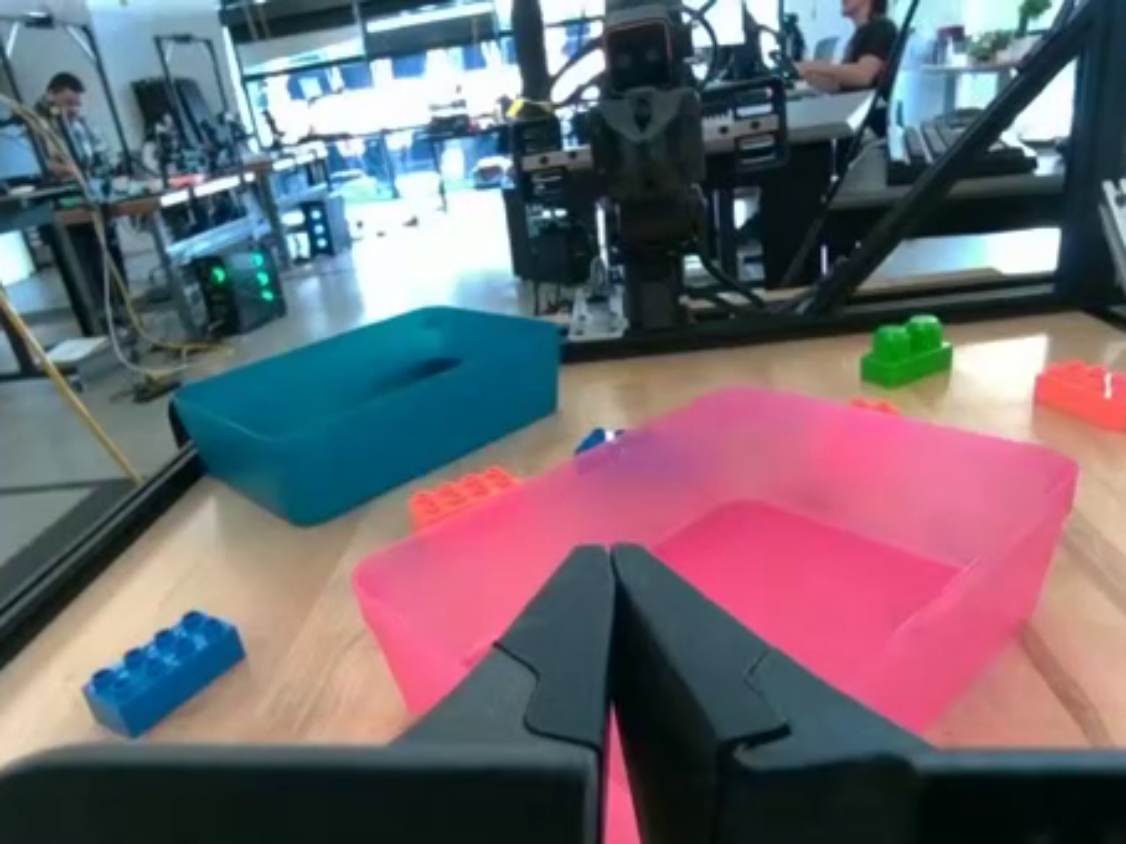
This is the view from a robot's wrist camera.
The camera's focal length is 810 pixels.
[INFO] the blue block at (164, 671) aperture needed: 3.1 cm
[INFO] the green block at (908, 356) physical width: 6.1 cm
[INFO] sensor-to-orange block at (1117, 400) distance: 47.6 cm
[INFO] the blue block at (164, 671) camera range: 36.3 cm
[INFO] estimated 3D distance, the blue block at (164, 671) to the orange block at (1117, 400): 54.4 cm
